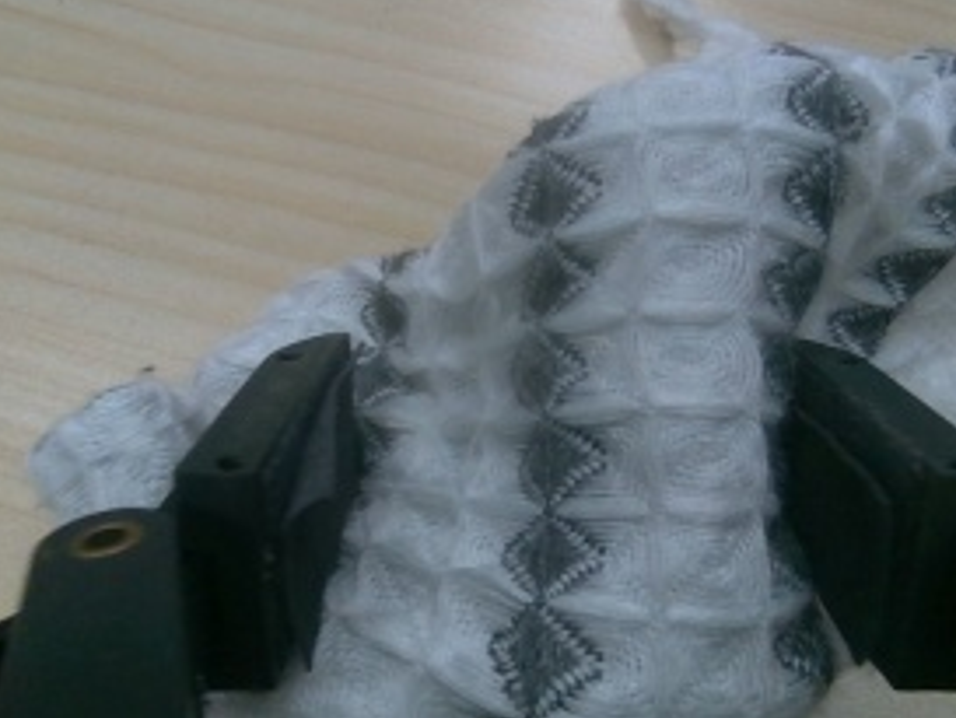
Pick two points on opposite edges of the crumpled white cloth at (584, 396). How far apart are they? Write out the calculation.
Actual span: about 6.3 cm
Edges: (444, 232), (828, 682)
Span in pixels = sqrt((828 - 444)^2 + (682 - 232)^2) = 592 px
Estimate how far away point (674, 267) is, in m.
0.07
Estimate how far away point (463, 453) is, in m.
0.08
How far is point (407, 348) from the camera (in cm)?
9.3
